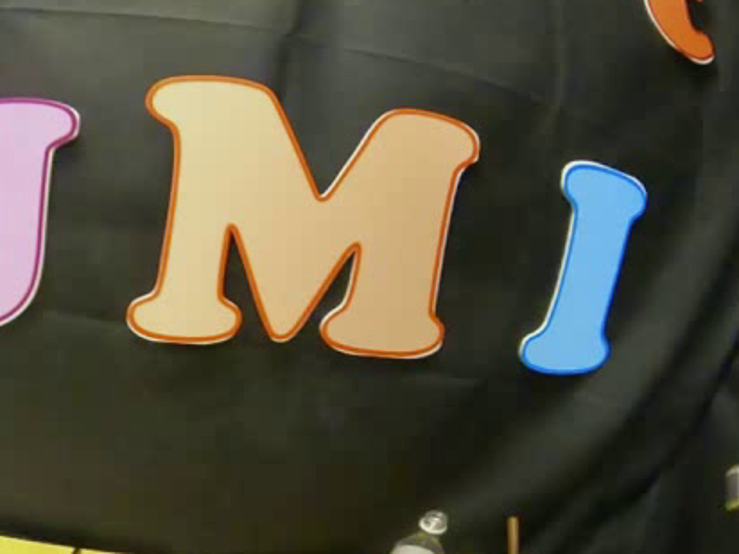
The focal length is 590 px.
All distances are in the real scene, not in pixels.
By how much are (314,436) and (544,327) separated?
34.2 cm

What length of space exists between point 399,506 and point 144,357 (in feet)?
1.368

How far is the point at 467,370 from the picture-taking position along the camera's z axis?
2.367 feet

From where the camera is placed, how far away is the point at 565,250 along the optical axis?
73.7cm

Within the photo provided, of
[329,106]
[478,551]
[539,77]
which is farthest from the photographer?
[478,551]

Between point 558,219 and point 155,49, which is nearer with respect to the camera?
point 155,49

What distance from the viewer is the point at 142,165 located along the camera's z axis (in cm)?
55.9

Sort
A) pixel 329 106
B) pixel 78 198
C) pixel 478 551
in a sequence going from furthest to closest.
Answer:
pixel 478 551
pixel 329 106
pixel 78 198

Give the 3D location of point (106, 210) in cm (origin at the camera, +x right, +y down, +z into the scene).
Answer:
(-26.9, -8.5, 55.3)

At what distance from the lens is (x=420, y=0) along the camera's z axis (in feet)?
2.051

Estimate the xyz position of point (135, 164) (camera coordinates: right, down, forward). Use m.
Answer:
(-0.235, -0.140, 0.556)

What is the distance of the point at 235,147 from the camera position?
576 mm

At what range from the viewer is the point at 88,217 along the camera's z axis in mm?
548

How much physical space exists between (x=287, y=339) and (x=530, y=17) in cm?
57.4

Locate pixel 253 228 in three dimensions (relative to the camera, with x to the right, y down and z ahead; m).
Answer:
(-0.120, -0.058, 0.595)

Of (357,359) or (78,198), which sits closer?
(78,198)

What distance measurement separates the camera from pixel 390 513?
28.82 inches

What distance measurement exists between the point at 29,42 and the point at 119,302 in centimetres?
35.2

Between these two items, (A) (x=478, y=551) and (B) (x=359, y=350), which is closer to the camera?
(B) (x=359, y=350)

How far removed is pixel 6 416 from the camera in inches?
21.47

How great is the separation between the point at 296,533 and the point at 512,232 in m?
0.515

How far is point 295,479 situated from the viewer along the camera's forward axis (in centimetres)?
67.5

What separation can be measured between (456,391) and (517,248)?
8.46 inches
